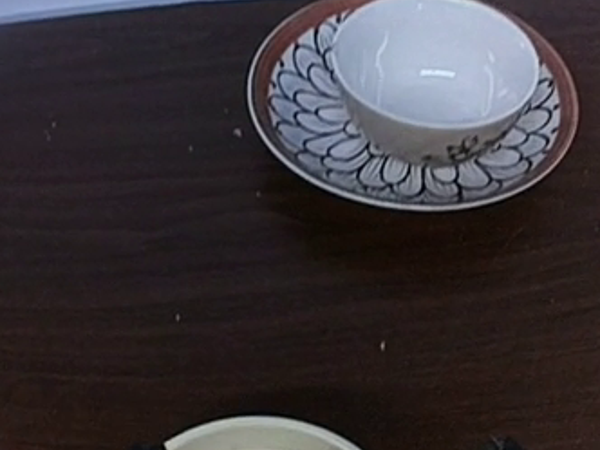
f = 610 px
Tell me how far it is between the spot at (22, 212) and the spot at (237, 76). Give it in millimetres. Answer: My estimate is 179 millimetres.
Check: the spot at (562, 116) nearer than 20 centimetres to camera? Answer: no
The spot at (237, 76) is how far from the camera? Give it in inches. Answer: The depth is 17.0 inches.
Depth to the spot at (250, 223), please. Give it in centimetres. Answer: 35.3 centimetres from the camera.
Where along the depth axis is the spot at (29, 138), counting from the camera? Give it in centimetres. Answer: I'd estimate 40.6 centimetres.
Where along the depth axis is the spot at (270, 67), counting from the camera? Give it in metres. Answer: 0.385 metres, roughly.
